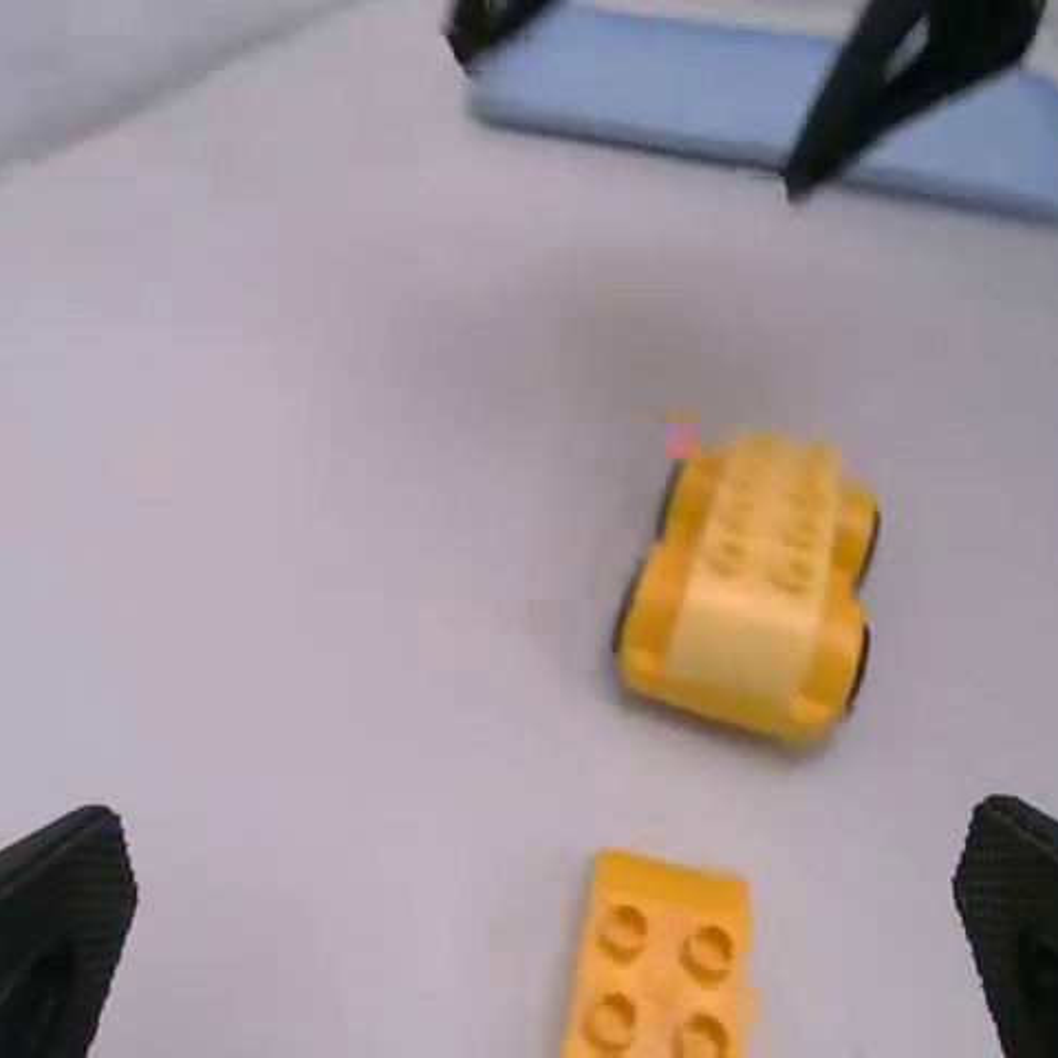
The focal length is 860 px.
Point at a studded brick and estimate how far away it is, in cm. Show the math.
Location: (655, 966)
Endpoints: (576, 950), (748, 979)
Span in the image = sqrt((748 - 576)**2 + (979 - 950)**2) = 174 px
True span ~ 3.3 cm
Distance = focal length * true span / span in the image = 860 * 3.3 / 174 = 16.3 cm
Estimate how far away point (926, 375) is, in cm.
35.5
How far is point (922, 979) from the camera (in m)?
0.183
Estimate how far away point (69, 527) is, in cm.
26.3
